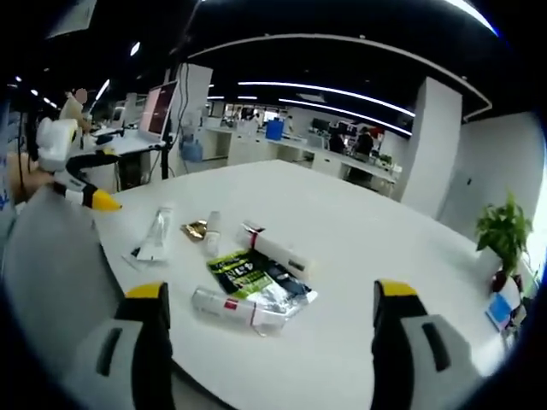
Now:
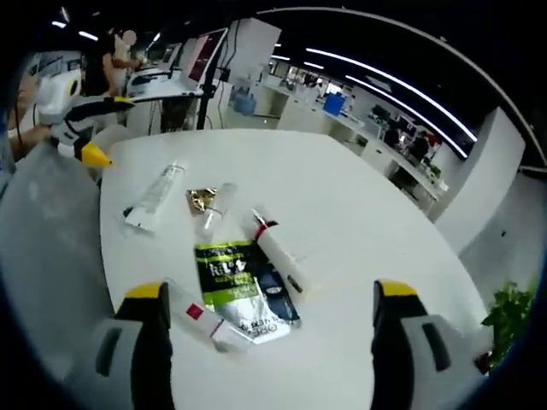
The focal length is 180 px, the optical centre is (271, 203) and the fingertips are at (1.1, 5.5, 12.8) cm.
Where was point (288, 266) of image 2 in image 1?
[286, 254]
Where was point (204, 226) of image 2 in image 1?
[208, 246]
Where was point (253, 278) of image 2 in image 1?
[263, 273]
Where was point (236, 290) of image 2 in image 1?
[253, 284]
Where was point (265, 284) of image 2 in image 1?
[274, 274]
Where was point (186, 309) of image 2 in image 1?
[223, 304]
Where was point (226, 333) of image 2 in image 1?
[262, 316]
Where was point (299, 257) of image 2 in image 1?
[291, 244]
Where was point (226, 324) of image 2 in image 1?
[258, 309]
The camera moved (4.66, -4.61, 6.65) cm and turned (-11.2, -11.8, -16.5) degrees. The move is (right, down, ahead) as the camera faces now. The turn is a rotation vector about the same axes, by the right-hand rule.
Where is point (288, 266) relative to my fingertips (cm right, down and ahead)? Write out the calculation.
Same point in image 1: (286, 254)
Lens distortion: small
With the camera's turn undone = (286, 254) rotated by (11.2, 11.8, 16.5) degrees = (313, 226)
Parallax in y = 226 - 266 = -40 px
Pixels from centre = 226 - 203 = 23 px
Depth = (focal length × move down - pixels from centre × move ahead) / parallax = (180 × (-4.61) - 23 × 6.65) / (-40) = (-829.8 - 152.95) / (-40) = -982.75 / (-40) = 24.6 cm
Right of the camera ≈ 2.4 cm
Down from the camera ≈ 9.0 cm
Offset = (right, down, depth) - fingertips = (2.4, 9.0, 24.6) - (1.1, 5.5, 12.8) = (1.3, 3.5, 11.8) cm
Between the fingers? no
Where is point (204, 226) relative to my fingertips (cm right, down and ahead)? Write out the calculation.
Same point in image 1: (208, 246)
Lens distortion: small
With the camera's turn undone = (208, 246) rotated by (11.2, 11.8, 16.5) degrees = (244, 196)
Parallax in x = 244 - 204 = 40 px
Pixels from centre = 244 - 271 = -27 px
Depth = (focal length × move right - pixels from centre × move ahead) / parallax = (180 × 4.66 - (-27) × 6.65) / 40 = (838.8 - (-179.55)) / 40 = 1018.35 / 40 = 25.5 cm
Right of the camera ≈ -10.0 cm
Down from the camera ≈ 3.5 cm
Offset = (right, down, depth) - fingertips = (-10.0, 3.5, 25.5) - (1.1, 5.5, 12.8) = (-11.1, -2.0, 12.7) cm
Between the fingers? no
